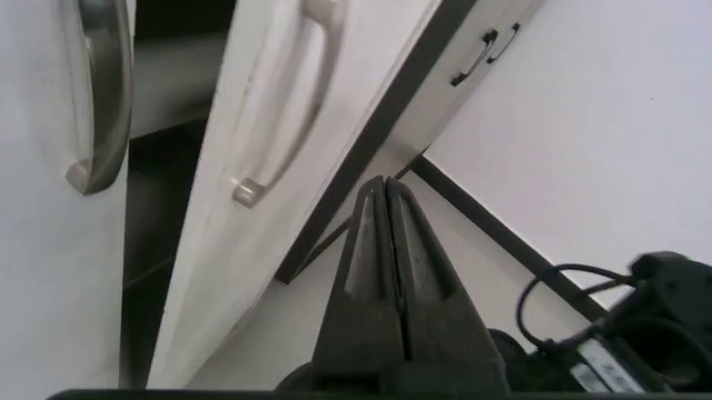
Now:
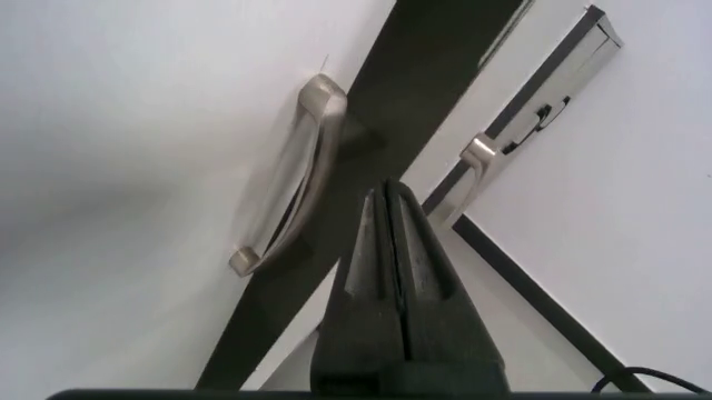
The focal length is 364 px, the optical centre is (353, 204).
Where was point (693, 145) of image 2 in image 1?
[634, 65]
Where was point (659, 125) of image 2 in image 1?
[602, 46]
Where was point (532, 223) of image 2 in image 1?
[486, 158]
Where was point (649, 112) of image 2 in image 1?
[593, 34]
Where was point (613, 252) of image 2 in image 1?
[563, 179]
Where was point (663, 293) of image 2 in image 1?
[607, 214]
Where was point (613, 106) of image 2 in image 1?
[559, 29]
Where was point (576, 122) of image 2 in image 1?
[524, 50]
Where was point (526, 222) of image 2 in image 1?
[481, 157]
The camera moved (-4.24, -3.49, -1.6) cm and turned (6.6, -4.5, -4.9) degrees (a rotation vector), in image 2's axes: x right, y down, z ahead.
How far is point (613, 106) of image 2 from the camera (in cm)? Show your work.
Same point in image 1: (559, 29)
Lens distortion: small
With the camera's turn undone = (559, 29) rotated by (-6.6, 4.5, 4.9) degrees = (601, 90)
Shift in y = 90 − 106 = -16 px
Pixels from centre = 90 − 204 = -114 px
Depth = (focal length × move down − pixels from centre × move ahead) ÷ shift = (364 × (-3.49) − (-114) × (-1.6)) ÷ (-16) = (-1270.36 − 182.4) ÷ (-16) = -1452.76 ÷ (-16) = 90.8 cm
